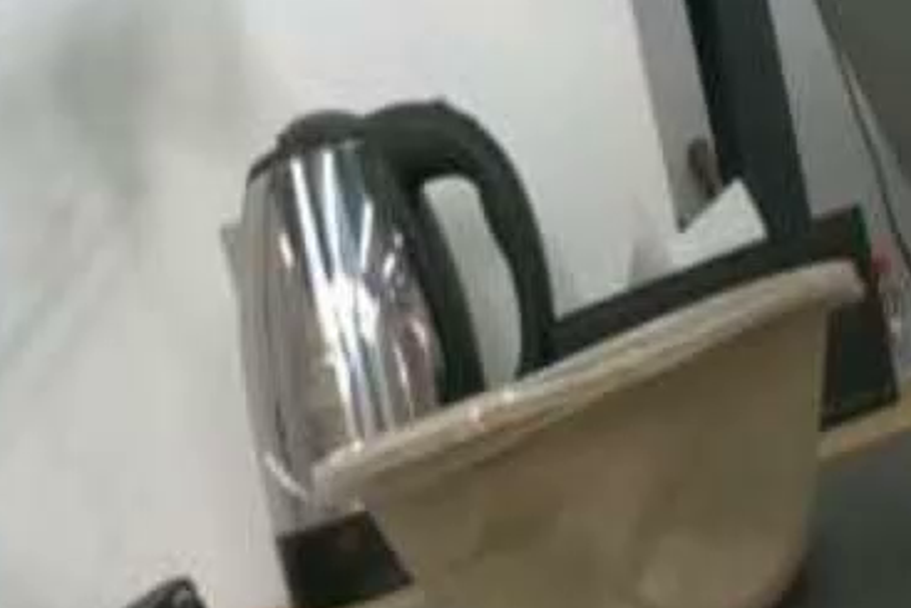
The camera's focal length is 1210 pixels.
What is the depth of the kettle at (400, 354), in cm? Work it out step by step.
Actual span ≈ 19.7 cm
Opposite edges: (247, 371), (551, 338)
Span in the image = sqrt((551 - 247)^2 + (371 - 338)^2) = 306 px
Distance from the camera = focal length * actual span / span in the image = 1210 * 19.7 / 306 = 77.9 cm
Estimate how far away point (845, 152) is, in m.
2.779
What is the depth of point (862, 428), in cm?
73.0
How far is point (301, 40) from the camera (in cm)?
89.2
